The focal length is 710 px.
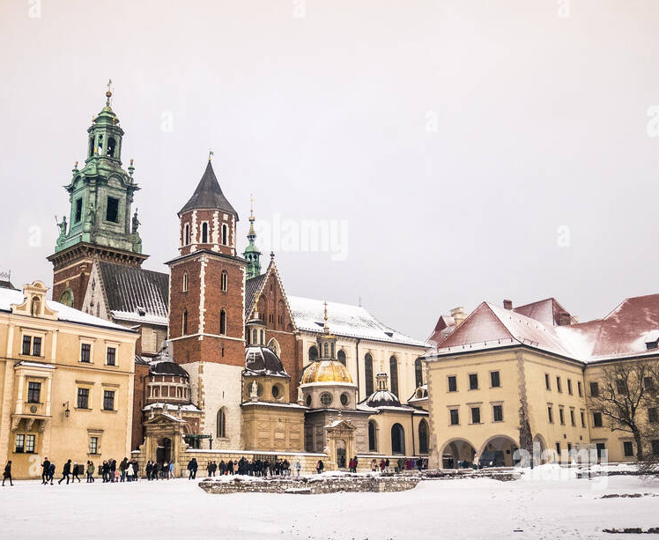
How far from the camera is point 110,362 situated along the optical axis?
158 feet

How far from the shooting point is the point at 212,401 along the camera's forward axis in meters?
59.6

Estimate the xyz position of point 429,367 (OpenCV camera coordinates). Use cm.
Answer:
(794, 783, 5719)

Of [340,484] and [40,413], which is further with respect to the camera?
[40,413]

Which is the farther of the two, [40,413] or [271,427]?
[271,427]

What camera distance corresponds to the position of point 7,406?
4232 cm

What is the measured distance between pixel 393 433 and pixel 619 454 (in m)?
21.3

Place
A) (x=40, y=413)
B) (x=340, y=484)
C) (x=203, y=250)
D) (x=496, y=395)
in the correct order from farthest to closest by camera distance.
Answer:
(x=203, y=250)
(x=496, y=395)
(x=40, y=413)
(x=340, y=484)

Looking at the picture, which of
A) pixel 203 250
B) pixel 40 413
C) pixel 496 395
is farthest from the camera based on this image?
pixel 203 250

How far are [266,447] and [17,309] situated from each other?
24843mm

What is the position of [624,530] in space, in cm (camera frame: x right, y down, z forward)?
(672, 596, 1650)

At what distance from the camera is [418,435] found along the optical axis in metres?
72.7

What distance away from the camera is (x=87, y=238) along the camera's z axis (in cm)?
7442

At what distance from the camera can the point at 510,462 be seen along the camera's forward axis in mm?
51416

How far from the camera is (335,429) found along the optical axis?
202ft

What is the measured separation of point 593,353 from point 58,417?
43875 millimetres

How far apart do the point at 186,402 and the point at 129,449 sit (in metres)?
9.76

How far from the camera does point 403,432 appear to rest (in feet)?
235

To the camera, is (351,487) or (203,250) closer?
(351,487)

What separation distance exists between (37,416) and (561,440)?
37.8m

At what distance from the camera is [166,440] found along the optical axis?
53.2 m

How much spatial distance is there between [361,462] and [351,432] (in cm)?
345

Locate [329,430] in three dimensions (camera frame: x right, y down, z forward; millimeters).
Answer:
(-77, 13923, 61667)
